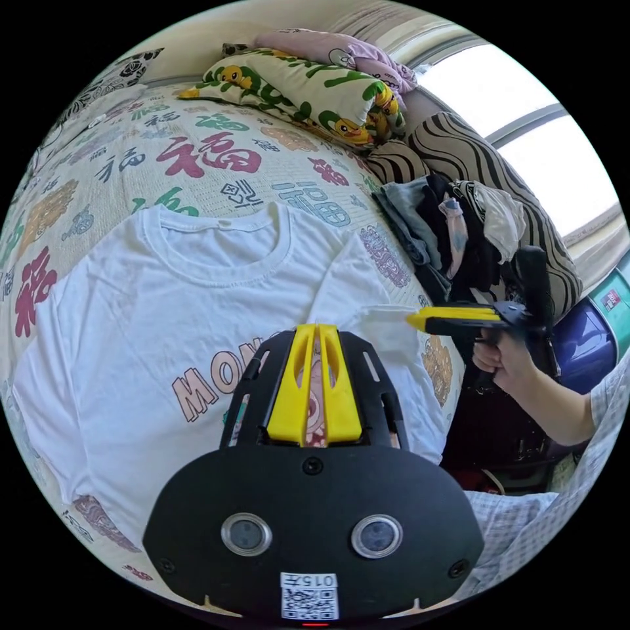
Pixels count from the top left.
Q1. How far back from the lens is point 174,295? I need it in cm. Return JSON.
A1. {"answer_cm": 16.1}

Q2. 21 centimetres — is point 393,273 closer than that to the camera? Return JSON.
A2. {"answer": false}

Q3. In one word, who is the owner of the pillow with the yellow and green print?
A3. Unknown

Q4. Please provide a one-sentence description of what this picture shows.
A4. A fisheye view from a gripper-mounted camera shows a white printed T-shirt spread on a patterned bed cover, with a second black and yellow gripper held by a person at the right, and pillows and a pile of clothes nearby.

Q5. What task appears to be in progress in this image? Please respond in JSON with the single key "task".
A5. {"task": "handling a garment laid out on a bed with hand-held grippers, possibly to fold it"}

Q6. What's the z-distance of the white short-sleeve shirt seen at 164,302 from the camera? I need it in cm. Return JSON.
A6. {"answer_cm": 15.4}

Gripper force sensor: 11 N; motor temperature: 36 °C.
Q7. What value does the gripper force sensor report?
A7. The gripper force sensor reports 11 N.

